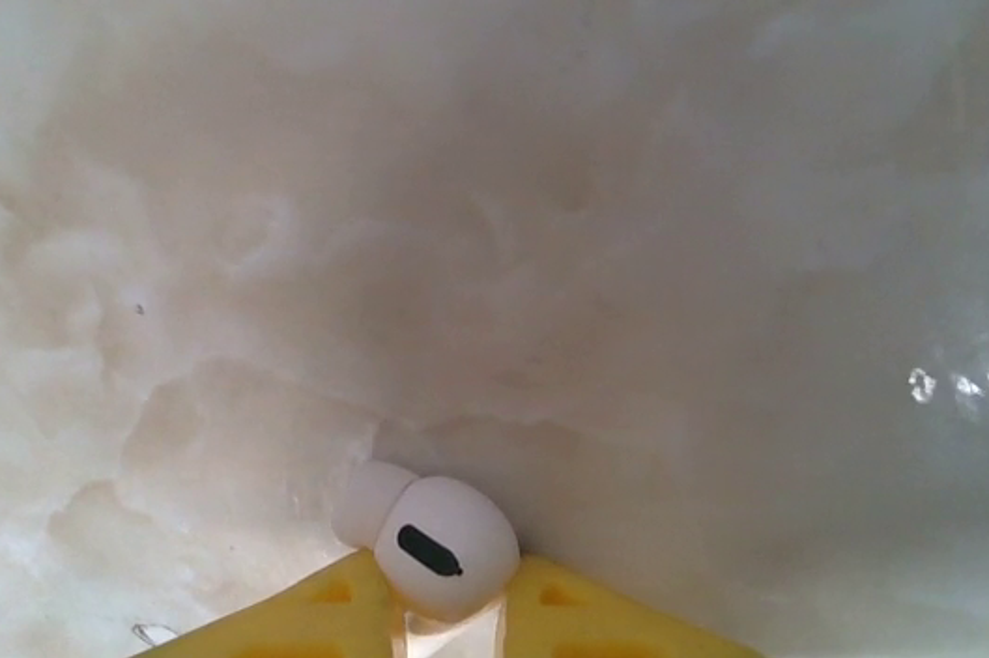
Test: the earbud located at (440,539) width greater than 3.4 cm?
No
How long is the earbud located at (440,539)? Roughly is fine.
2 cm
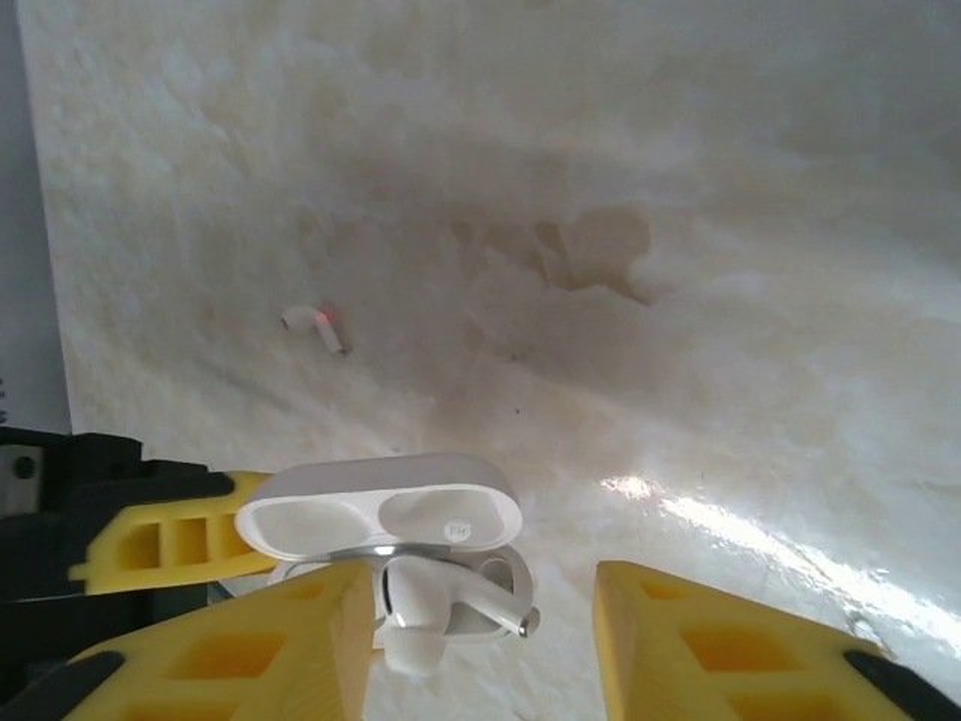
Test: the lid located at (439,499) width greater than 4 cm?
No
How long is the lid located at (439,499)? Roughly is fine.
6 cm
